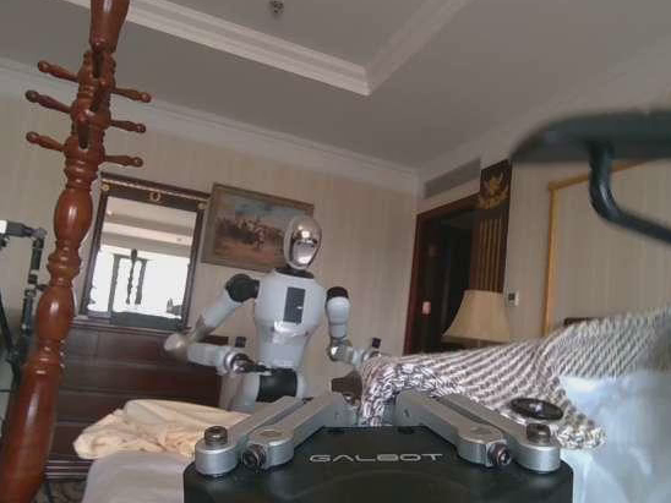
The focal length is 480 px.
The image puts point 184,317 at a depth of eleven feet.
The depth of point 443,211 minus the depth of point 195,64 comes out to three feet.
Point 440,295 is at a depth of fourteen feet.
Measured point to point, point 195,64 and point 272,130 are three feet apart.
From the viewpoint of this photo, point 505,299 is ten feet away.
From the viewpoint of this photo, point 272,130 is thirteen feet away.
